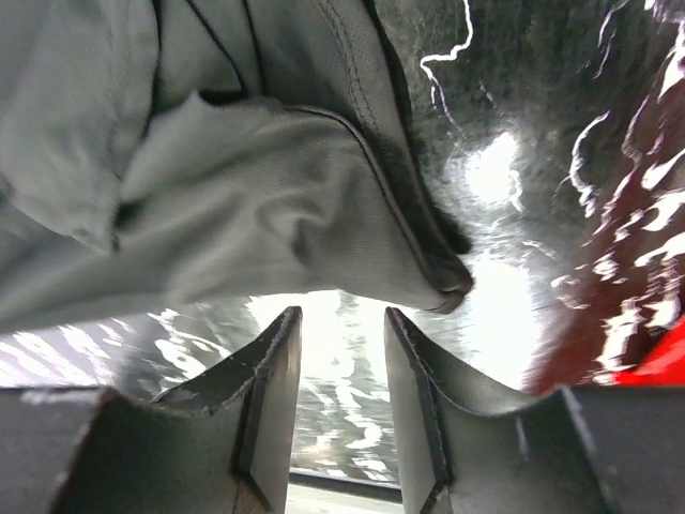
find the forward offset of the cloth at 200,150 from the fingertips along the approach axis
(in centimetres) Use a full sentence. Ignoring sideways offset, the cloth at 200,150 is ahead of the fingertips along the gripper's pointing direction by 5.5 centimetres.
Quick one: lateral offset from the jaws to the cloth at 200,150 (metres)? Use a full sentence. Lining my fingers up with the cloth at 200,150 takes a sideways move of 0.054 metres left.
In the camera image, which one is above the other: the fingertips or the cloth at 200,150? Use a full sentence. The cloth at 200,150 appears above the fingertips in the camera image.
